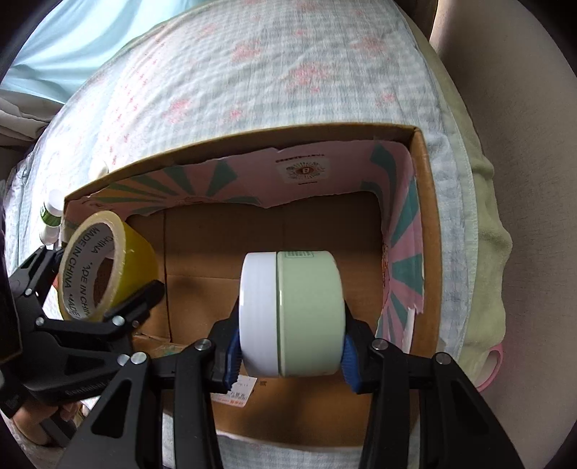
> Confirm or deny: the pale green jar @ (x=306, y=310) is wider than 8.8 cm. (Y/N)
N
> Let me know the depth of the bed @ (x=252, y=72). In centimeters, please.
Roughly 19.9 cm from the viewpoint.
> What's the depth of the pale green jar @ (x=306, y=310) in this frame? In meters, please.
I'd say 0.087 m.
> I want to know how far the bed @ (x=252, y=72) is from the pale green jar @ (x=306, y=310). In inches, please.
Somewhere around 10.2 in.
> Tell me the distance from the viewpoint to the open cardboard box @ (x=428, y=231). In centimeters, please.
I'd estimate 7.9 cm.
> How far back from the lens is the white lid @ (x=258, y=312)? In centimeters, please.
I'd say 8.6 cm.
